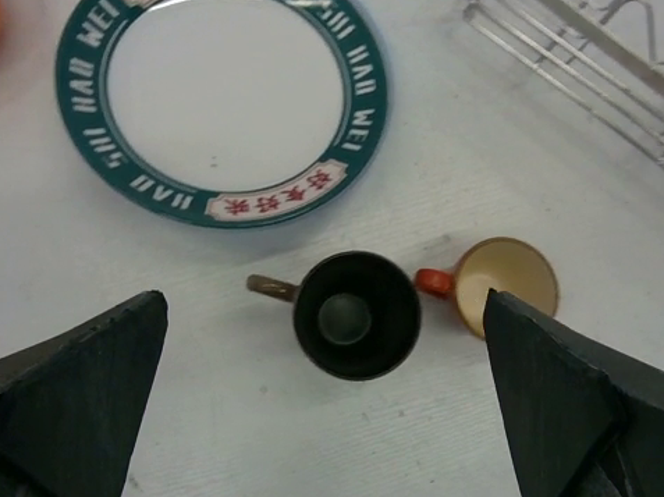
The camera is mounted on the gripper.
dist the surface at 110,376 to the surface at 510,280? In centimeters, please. Straight line: 25.9 centimeters.
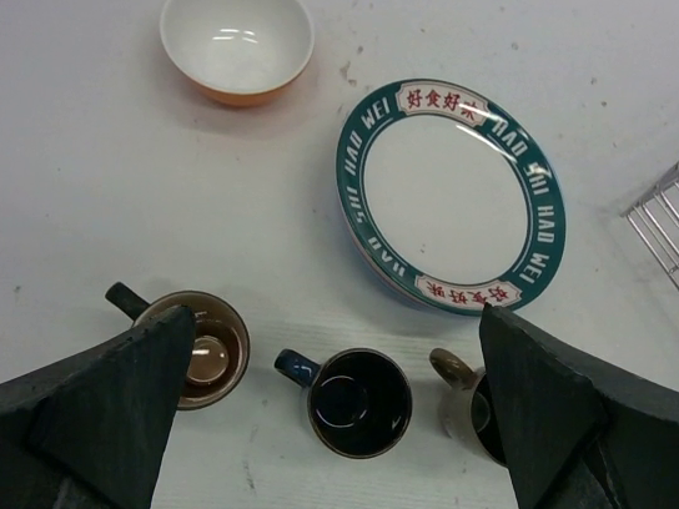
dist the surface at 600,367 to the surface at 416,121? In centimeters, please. Straight line: 33.0 centimeters.
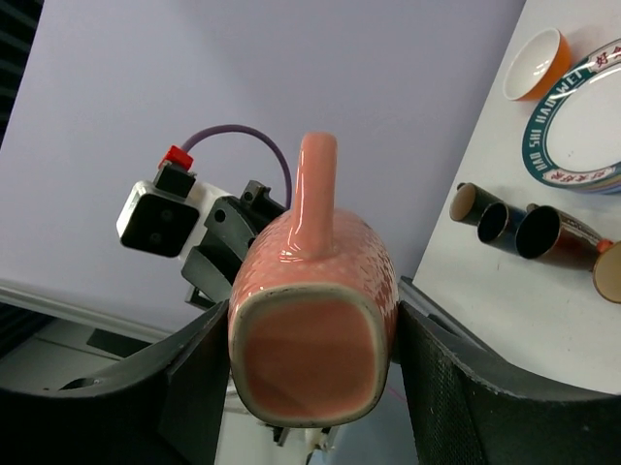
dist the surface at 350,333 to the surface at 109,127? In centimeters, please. Straight line: 84.3 centimeters.
